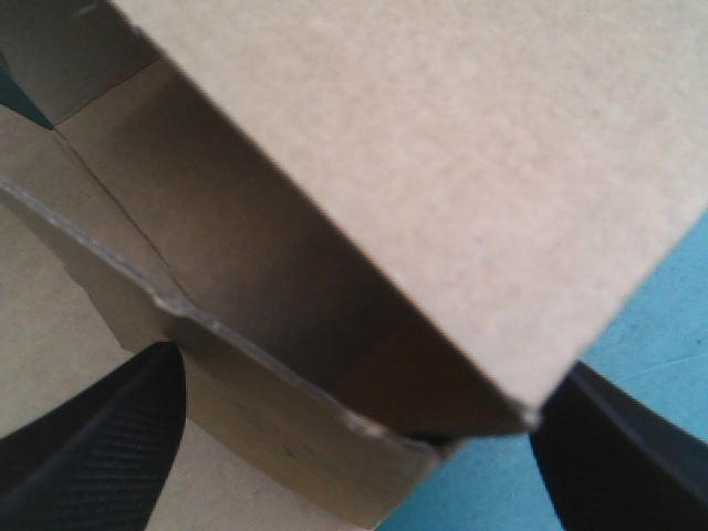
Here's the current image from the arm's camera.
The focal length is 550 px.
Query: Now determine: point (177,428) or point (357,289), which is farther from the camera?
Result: Point (357,289)
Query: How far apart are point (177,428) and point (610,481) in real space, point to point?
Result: About 0.084 m
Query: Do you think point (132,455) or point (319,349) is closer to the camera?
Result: Point (132,455)
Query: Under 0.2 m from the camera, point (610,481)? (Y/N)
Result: Y
